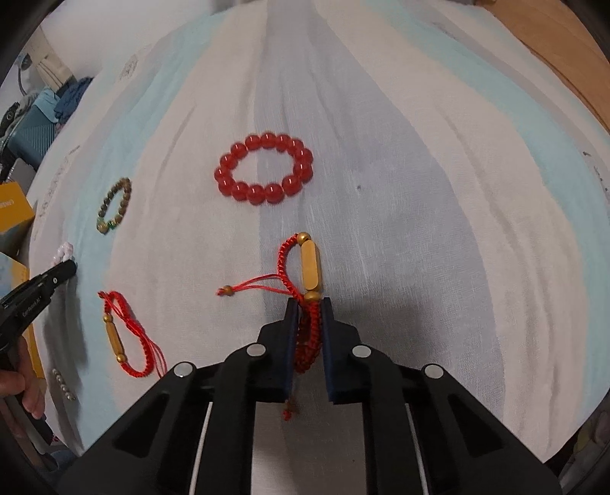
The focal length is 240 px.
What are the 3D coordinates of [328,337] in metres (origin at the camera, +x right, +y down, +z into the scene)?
(0.007, 0.035, 0.088)

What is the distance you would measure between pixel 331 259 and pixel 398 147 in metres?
0.111

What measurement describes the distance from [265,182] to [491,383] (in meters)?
0.217

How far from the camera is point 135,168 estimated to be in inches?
7.97

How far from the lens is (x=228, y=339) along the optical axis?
12.9cm

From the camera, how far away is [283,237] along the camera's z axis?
0.151m

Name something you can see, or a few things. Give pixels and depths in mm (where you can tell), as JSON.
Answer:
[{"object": "red bead bracelet", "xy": [263, 168]}, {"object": "gold tube bead", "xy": [310, 266], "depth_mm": 128}]

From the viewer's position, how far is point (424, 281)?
133 millimetres

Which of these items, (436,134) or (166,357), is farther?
(436,134)

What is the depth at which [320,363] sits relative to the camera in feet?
0.394

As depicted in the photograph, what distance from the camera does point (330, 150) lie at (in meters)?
0.175

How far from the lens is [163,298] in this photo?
141 millimetres

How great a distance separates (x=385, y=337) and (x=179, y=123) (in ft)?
1.007

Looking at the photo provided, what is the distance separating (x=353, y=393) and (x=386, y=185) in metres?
0.138

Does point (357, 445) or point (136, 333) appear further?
point (136, 333)

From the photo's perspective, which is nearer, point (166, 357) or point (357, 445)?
point (357, 445)

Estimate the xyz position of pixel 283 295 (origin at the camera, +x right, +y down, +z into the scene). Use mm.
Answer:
(-17, 28, 136)

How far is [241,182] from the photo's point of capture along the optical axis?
0.536 ft
